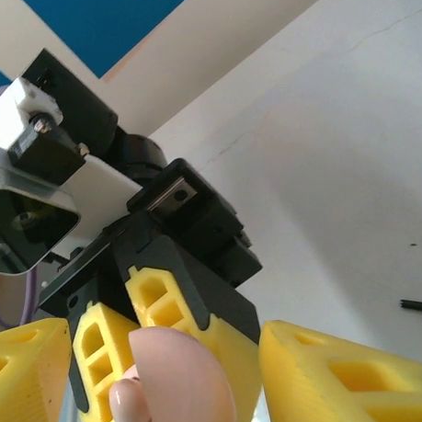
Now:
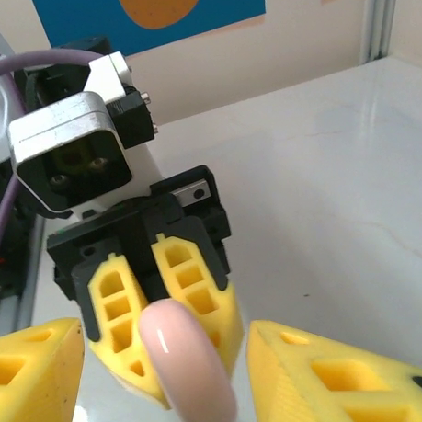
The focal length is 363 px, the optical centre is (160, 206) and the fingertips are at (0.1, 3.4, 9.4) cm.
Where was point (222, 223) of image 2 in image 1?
[223, 220]
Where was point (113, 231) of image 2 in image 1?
[95, 269]
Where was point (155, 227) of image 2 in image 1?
[127, 260]
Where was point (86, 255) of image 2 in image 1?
[71, 307]
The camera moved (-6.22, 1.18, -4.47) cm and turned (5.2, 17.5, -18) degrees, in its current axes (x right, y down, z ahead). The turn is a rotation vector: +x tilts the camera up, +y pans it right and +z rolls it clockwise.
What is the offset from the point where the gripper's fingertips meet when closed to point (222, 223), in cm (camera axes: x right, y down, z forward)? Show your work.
In image 1: (223, 220)
Lens distortion: small
With the camera's turn undone = (223, 220) rotated by (-5.2, -17.5, 18) degrees = (100, 254)
Disparity in x = 100 − 222 = -122 px
Pixels from centre = 100 − 160 = -60 px
Depth = (focal length × move right − pixels from centre × move ahead) / disparity = (363 × (-6.22) − (-60) × (-4.47)) / (-122) = (-2257.86 − 268.2) / (-122) = -2526.06 / (-122) = 20.7 cm
Right of the camera = (x − centre x) × depth / focal length = (222 − 160) × 20.7 / 363 = 3.5 cm
Down from the camera = (y − centre y) × depth / focal length = (223 − 206) × 20.7 / 363 = 1.0 cm
From the fingertips = (right, down, depth) − fingertips = (3.5, 1.0, 20.7) − (0.1, 3.4, 9.4) = (3.4, -2.4, 11.3) cm
Is that point where the fingertips would close? no
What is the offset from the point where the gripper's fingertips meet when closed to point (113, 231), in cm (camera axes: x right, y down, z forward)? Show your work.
In image 1: (95, 269)
Lens distortion: small
With the camera's turn undone = (95, 269) rotated by (-5.2, -17.5, 18) degrees = (-56, 267)
Disparity in x = -56 − 113 = -169 px
Pixels from centre = -56 − 160 = -216 px
Depth = (focal length × move right − pixels from centre × move ahead) / disparity = (363 × (-6.22) − (-216) × (-4.47)) / (-169) = (-2257.86 − 965.52) / (-169) = -3223.38 / (-169) = 19.1 cm
Right of the camera = (x − centre x) × depth / focal length = (113 − 160) × 19.1 / 363 = -2.5 cm
Down from the camera = (y − centre y) × depth / focal length = (231 − 206) × 19.1 / 363 = 1.3 cm
From the fingertips = (right, down, depth) − fingertips = (-2.5, 1.3, 19.1) − (0.1, 3.4, 9.4) = (-2.6, -2.1, 9.7) cm
Is that point where the fingertips would close? no
